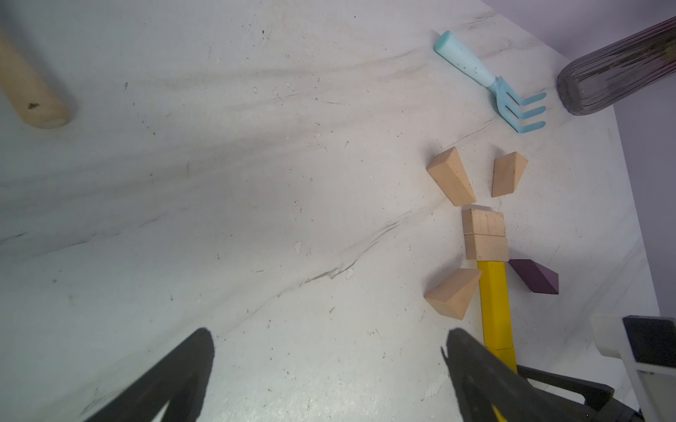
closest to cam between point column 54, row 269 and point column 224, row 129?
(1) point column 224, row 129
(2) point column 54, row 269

2

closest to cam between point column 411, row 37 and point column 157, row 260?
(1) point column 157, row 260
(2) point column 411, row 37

1

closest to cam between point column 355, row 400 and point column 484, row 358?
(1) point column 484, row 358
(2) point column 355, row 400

1

